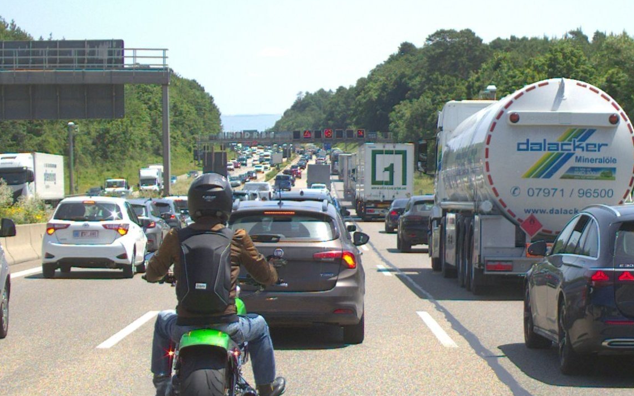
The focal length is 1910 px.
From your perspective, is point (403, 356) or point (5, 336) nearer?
point (403, 356)

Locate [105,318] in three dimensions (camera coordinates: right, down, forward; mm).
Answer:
(-2602, 1473, 23488)

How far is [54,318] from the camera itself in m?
23.4

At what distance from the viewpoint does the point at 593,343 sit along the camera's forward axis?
15.7m

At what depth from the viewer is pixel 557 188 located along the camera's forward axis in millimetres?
28775

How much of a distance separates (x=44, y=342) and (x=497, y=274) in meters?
11.2

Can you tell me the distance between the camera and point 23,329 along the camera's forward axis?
21.7 meters

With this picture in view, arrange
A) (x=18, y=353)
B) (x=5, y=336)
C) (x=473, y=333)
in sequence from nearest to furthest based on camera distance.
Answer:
(x=18, y=353)
(x=5, y=336)
(x=473, y=333)

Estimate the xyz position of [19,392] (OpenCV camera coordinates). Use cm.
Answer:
(-232, 150, 1491)

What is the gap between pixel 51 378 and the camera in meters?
16.0

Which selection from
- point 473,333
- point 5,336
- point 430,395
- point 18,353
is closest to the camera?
point 430,395

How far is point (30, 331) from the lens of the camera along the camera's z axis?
21.4 m

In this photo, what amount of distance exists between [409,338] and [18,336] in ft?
13.7

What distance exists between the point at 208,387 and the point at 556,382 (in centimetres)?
598

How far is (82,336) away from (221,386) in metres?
10.4

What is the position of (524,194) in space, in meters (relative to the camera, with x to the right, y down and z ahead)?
(3.14, -0.05, 28.90)

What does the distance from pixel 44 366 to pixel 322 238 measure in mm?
3362

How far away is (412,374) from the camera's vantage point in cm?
1660

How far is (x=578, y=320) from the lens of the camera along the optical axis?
16550 millimetres

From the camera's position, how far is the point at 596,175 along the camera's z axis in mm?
28698

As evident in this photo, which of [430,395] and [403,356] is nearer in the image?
[430,395]

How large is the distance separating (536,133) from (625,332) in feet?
45.2

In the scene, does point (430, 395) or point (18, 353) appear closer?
point (430, 395)
